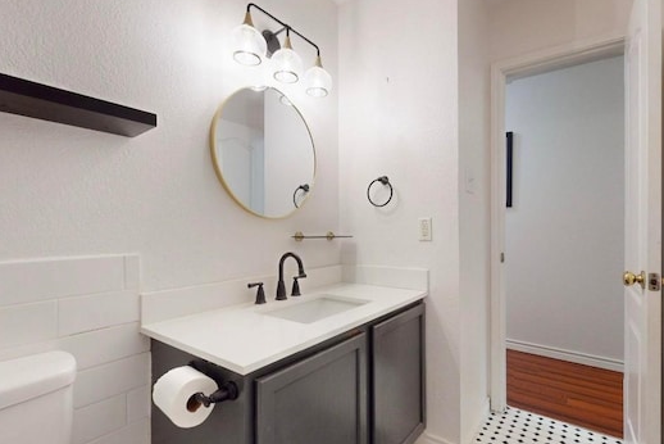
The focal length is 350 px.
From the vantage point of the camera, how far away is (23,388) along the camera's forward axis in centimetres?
75

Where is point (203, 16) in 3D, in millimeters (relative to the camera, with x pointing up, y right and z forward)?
(839, -531, 1384)

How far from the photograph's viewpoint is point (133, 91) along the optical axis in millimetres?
1154

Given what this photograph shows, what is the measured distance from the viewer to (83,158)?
40.3 inches

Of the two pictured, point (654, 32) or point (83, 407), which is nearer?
point (83, 407)

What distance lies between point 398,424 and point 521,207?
2.42 meters

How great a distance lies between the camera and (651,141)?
4.21 ft

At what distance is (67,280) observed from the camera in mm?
969

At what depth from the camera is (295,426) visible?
3.30 ft

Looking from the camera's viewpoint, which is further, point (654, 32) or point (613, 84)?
point (613, 84)

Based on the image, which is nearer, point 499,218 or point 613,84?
point 499,218

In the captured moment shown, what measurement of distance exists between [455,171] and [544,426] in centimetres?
156

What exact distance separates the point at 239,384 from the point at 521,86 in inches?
136

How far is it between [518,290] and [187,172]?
3059 millimetres

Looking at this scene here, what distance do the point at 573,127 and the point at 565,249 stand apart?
1.00 meters

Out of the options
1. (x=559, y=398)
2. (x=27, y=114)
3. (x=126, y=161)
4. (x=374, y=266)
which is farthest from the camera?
(x=559, y=398)

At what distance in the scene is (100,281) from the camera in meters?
1.04

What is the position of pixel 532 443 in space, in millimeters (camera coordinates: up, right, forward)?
(-1159, 1039, 1883)

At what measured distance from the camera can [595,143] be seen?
2933mm

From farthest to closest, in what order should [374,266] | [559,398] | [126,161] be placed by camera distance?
[559,398] → [374,266] → [126,161]

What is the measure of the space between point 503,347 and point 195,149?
2129mm

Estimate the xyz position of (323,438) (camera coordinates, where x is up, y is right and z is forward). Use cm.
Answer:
(-70, -3, 111)

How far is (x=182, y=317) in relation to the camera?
1254 millimetres
